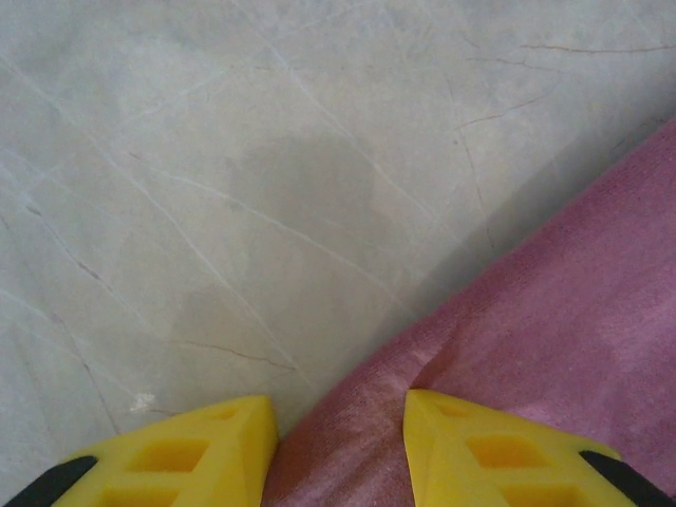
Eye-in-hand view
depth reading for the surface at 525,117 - 85 mm.
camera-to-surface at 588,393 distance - 95 mm.
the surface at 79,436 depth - 88 mm.
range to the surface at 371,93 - 82 mm.
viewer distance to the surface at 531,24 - 82 mm.
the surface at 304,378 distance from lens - 89 mm.
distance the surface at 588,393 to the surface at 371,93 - 83 mm.
